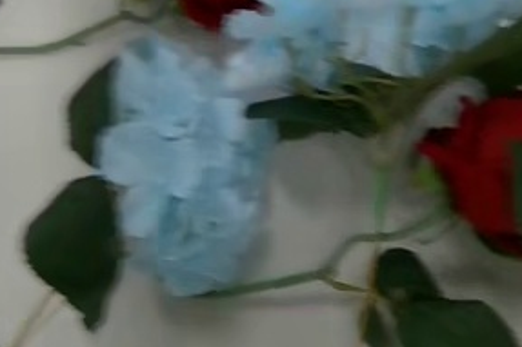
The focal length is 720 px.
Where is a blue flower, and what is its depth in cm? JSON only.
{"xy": [190, 171], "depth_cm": 38.6}
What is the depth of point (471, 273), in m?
0.35
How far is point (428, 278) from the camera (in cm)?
35.7
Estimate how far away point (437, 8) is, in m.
0.31
